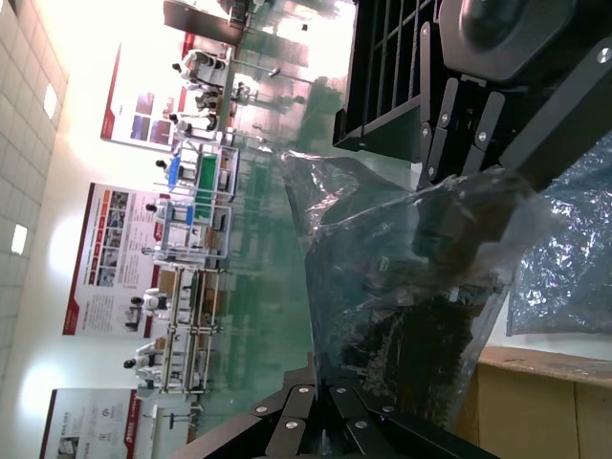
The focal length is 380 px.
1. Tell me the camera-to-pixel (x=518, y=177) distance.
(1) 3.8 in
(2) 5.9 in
(2)
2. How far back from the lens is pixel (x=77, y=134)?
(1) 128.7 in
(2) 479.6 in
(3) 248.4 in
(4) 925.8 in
(3)
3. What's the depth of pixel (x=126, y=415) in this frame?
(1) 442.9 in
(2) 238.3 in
(2)
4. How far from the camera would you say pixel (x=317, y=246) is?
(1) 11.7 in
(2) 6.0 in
(2)
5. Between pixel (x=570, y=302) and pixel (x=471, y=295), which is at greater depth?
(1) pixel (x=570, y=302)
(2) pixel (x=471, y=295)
(1)
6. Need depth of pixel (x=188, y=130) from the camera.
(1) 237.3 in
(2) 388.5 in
(1)
